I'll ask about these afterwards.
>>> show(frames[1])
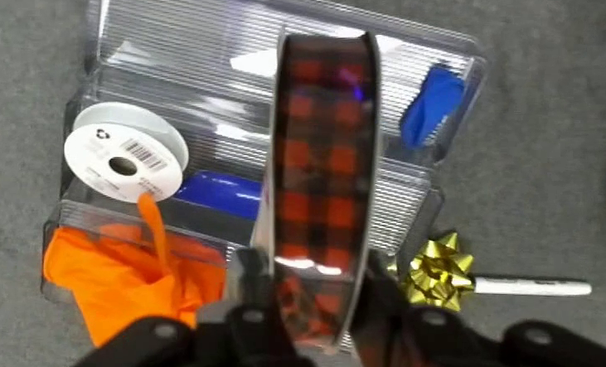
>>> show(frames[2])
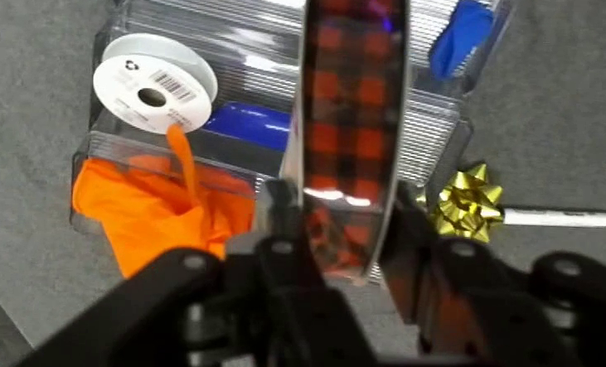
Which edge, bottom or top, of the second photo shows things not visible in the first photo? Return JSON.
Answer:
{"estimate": "bottom"}
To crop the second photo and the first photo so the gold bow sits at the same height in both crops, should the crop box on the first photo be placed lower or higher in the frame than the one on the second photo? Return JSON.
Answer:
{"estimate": "lower"}
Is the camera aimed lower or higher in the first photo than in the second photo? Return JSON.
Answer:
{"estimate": "higher"}
